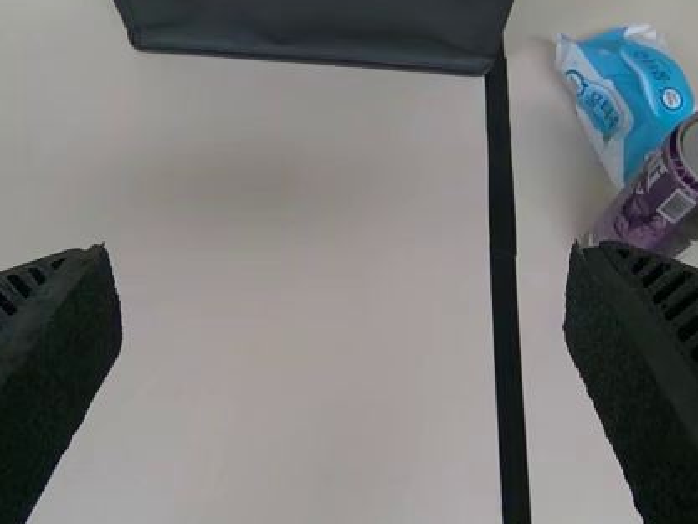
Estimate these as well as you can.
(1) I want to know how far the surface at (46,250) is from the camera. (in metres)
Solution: Around 0.460 metres.
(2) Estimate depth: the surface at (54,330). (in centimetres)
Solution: Around 9.3 centimetres.
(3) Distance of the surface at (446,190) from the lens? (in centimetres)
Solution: Around 48.1 centimetres.
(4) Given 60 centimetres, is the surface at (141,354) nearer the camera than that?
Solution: Yep.
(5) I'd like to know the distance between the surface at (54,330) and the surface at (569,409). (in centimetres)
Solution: Around 39.0 centimetres.
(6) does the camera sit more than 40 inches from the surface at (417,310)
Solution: Nope.
